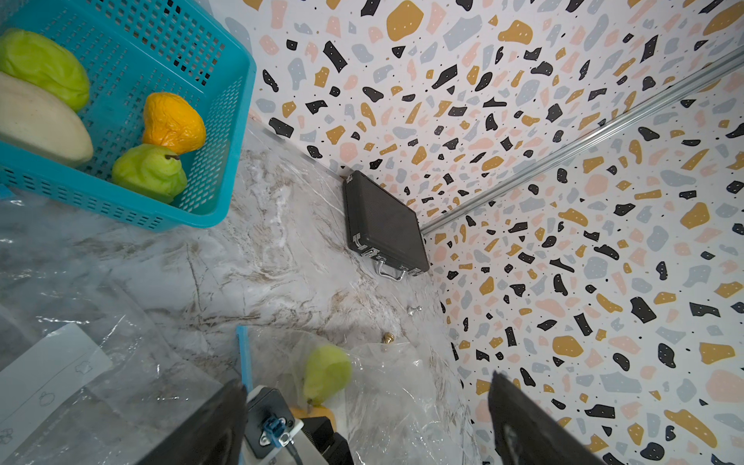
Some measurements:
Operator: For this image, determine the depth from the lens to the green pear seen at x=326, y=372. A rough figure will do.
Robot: 38 cm.
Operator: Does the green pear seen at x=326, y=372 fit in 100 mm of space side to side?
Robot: Yes.
